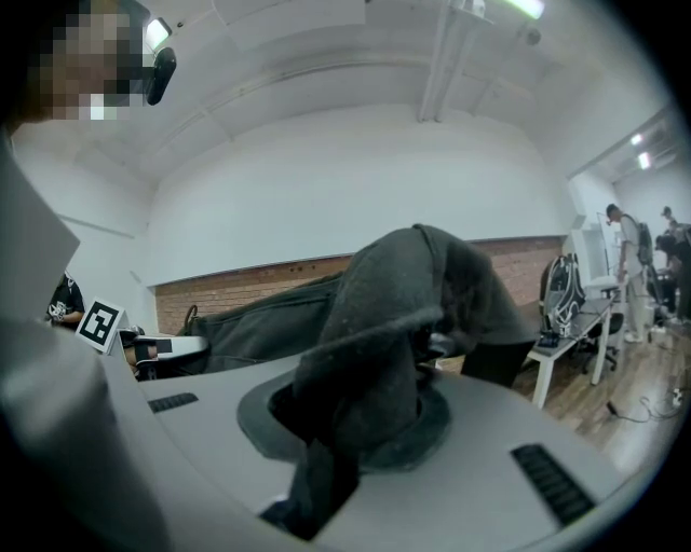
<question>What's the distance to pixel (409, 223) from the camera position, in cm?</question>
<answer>112</answer>
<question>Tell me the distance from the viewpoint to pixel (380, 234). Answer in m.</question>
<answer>1.13</answer>
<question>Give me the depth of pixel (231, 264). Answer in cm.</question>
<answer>124</answer>
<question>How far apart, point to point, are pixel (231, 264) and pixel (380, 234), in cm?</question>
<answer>126</answer>
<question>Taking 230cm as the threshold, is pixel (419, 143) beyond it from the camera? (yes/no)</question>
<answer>no</answer>
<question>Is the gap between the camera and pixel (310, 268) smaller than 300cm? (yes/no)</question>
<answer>yes</answer>
